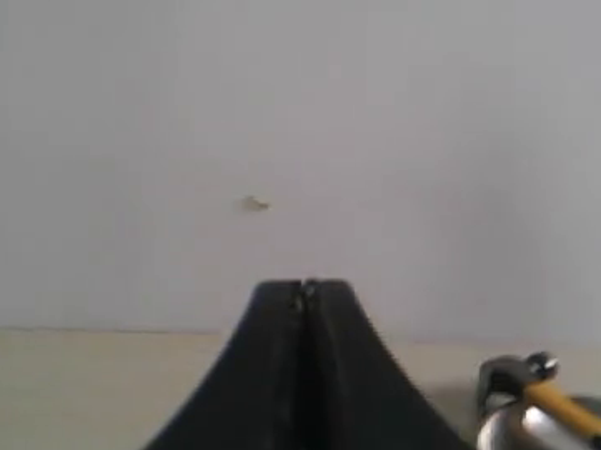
hammer position in the image: 551,399
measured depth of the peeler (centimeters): can't see any peeler
the surface at 600,75 depth from viewpoint (centimeters): 70.4
the surface at 255,142 distance from lens (centimeters): 66.2
